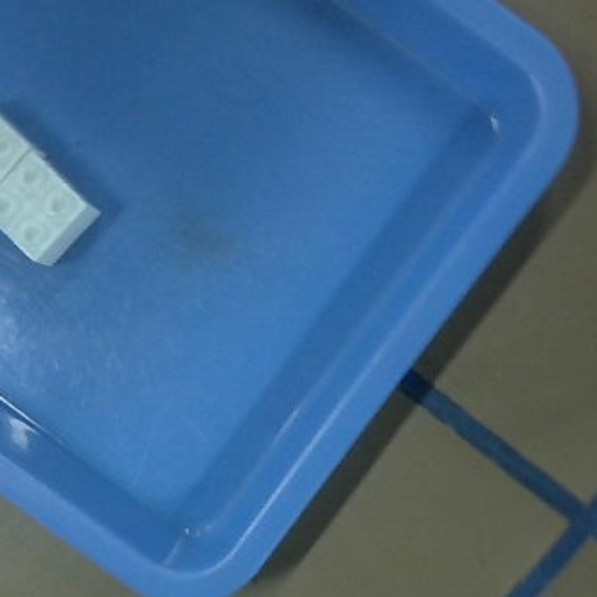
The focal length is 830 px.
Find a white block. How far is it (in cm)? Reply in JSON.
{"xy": [36, 207], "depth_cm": 33.7}
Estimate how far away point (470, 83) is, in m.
0.334
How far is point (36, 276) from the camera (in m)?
0.360
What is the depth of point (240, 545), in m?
0.331
